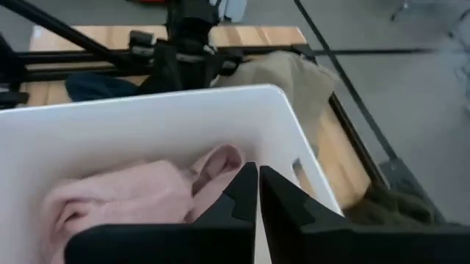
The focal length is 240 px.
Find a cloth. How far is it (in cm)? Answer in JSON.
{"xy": [89, 86], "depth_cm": 49.9}
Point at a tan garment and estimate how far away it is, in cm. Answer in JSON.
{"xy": [305, 80], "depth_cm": 52.6}
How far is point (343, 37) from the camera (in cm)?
230.1
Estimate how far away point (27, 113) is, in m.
0.252
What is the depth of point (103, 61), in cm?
56.6
